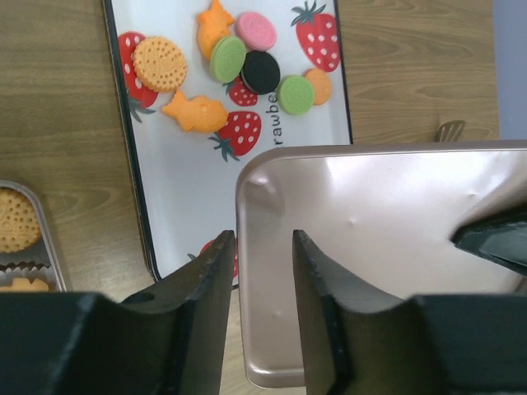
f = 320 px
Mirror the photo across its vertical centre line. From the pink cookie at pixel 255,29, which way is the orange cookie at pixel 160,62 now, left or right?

right

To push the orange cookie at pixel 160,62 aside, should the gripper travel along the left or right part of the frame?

left

